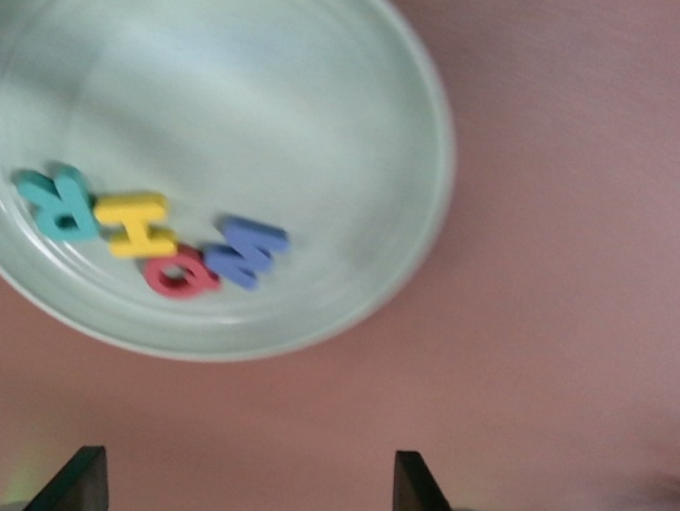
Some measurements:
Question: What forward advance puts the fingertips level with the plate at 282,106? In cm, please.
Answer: 4.0 centimeters

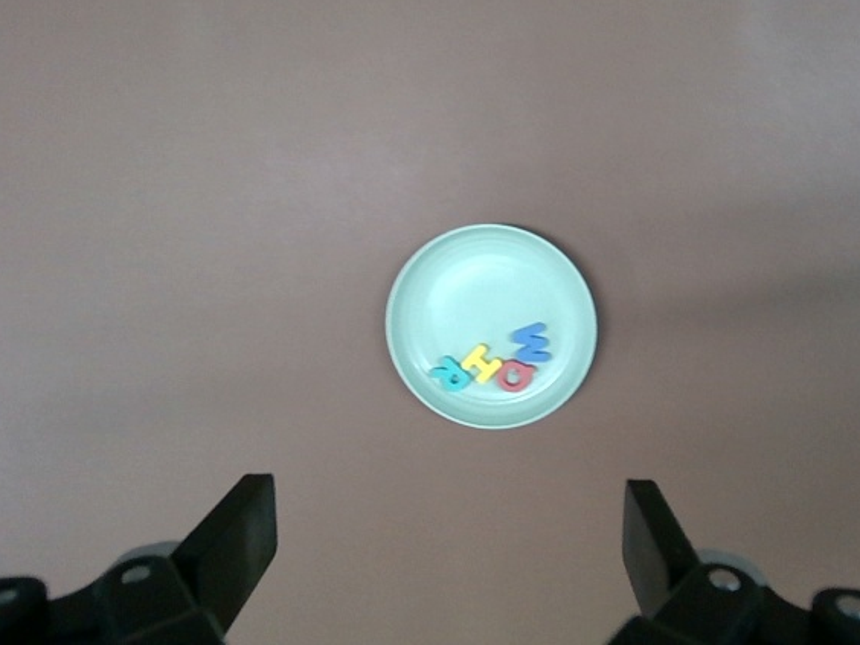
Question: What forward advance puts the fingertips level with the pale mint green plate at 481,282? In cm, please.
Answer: 41.8 centimeters

